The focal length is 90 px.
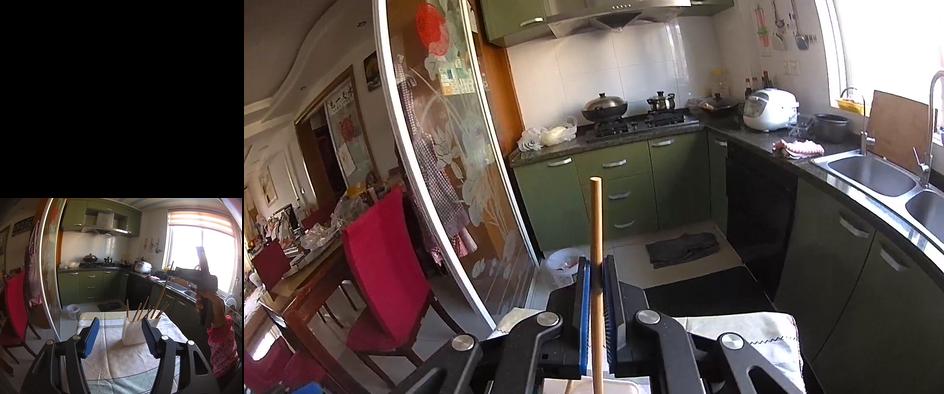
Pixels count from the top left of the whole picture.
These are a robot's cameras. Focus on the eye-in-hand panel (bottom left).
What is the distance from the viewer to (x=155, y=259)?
1.736 meters

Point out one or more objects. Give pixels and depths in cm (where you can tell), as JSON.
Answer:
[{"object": "white utensil holder", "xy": [136, 330], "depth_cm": 33.6}, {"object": "sink", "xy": [175, 285], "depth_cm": 127.2}, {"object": "bin", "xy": [73, 312], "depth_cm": 135.9}, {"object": "glass sliding door", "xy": [48, 282]}, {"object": "long wooden-handled utensil", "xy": [160, 296]}, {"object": "red chair", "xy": [13, 312]}]

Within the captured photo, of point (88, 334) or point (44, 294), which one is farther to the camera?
point (44, 294)

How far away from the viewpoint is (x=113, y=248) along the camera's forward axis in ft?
7.006

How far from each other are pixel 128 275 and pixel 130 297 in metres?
0.426

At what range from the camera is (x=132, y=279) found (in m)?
1.604

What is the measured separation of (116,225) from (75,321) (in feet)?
7.834

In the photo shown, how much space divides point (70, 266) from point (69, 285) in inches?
14.96

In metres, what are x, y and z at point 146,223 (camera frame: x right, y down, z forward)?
(0.626, -1.774, 1.646)

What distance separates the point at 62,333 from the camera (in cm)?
110.6

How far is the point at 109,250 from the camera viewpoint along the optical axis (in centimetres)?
209.8

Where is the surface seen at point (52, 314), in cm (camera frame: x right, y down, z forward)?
(-78.4, 20.0, 85.0)

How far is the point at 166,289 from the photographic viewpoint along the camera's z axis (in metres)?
1.032

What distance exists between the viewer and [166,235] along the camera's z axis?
4.447 feet

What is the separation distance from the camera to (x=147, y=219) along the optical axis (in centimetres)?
159.9

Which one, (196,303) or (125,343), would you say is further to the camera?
(125,343)

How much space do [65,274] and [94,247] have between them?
995 millimetres
